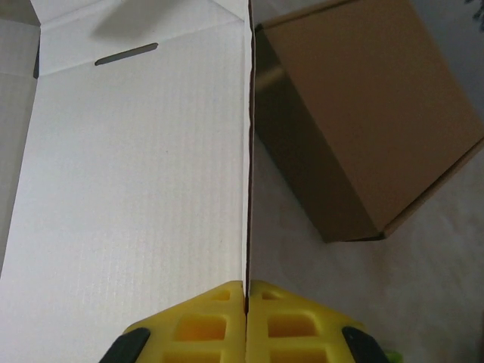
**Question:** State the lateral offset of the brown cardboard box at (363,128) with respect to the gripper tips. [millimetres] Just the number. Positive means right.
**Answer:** 78

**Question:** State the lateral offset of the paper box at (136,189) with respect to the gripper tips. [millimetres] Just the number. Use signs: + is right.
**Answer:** -49

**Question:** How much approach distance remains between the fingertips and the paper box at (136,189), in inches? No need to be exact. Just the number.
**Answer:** 2

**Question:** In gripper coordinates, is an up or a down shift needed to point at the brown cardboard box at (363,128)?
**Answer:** up

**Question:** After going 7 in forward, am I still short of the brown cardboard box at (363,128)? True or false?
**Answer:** False

